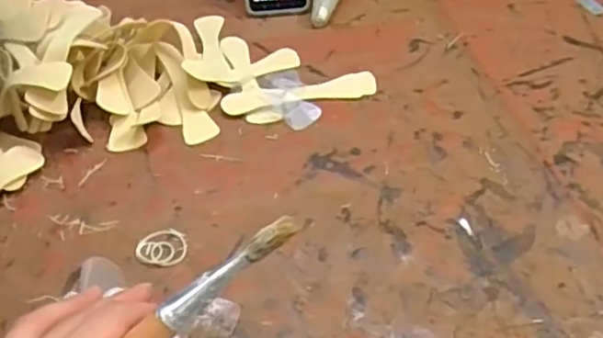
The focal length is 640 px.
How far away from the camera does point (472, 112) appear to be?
63.7 centimetres

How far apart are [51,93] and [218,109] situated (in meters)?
0.156

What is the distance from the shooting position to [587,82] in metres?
0.662

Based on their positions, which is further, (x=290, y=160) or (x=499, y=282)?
(x=290, y=160)

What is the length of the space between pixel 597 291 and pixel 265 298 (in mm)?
256

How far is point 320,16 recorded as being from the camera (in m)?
0.752

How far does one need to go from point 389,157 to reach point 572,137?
0.173m

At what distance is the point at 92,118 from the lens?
61.9 cm

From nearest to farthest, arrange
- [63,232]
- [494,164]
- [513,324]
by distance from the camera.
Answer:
[513,324] < [63,232] < [494,164]

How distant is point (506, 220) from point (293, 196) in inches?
7.27

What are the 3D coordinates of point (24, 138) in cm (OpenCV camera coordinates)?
(-26.2, -2.9, 60.2)

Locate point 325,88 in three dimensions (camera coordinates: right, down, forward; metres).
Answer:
(0.025, -0.084, 0.663)

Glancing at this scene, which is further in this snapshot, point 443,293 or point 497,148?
point 497,148

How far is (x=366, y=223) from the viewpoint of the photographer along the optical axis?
1.787 ft

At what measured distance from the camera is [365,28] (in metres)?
0.749

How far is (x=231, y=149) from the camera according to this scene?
60.0 cm

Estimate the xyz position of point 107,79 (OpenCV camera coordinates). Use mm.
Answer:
(-195, -90, 638)

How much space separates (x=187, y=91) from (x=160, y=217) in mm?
142

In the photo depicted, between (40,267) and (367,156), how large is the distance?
11.79 inches

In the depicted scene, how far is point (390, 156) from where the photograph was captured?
0.600 metres

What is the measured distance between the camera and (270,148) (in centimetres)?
60.4

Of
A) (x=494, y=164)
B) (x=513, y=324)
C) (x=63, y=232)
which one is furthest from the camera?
(x=494, y=164)
